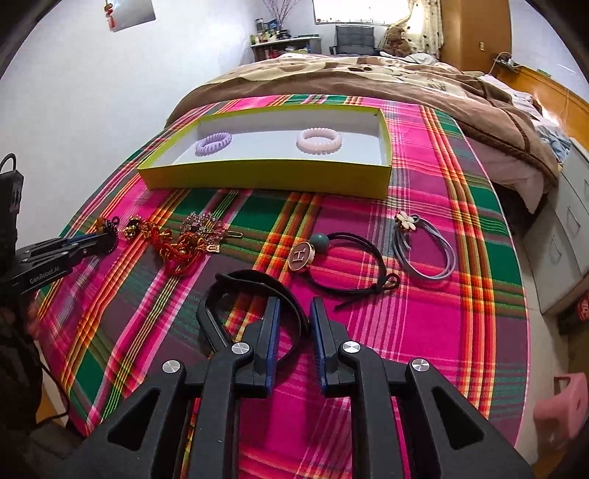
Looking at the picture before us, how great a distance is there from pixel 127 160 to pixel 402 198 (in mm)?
468

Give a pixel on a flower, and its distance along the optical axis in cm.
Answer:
(423, 247), 14.3 cm

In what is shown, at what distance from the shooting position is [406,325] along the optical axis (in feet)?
0.370

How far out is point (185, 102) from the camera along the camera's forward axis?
751 millimetres

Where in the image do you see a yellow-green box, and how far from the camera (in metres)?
(257, 178), 0.191 metres

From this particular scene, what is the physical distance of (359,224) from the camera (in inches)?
6.41

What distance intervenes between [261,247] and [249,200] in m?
0.056

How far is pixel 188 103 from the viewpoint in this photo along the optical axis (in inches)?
29.21

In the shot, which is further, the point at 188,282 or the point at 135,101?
the point at 135,101

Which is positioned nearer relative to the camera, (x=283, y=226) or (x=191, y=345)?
(x=191, y=345)

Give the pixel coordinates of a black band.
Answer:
(254,280)

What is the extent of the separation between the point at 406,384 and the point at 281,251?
0.383ft

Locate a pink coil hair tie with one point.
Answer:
[318, 140]

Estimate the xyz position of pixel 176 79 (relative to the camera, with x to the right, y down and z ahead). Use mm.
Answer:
(-916, -1322, 1238)

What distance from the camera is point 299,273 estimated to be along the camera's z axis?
0.472ft

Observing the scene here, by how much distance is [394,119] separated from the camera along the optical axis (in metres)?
0.281

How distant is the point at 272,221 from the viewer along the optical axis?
176 mm

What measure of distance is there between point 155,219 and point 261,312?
159 millimetres

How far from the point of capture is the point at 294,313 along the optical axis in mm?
124

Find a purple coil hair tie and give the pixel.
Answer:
(213,143)

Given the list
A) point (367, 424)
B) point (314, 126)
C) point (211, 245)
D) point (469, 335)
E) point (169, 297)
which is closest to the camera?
point (367, 424)

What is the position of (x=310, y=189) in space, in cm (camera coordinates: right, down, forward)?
(1.5, -4.9, 18.7)
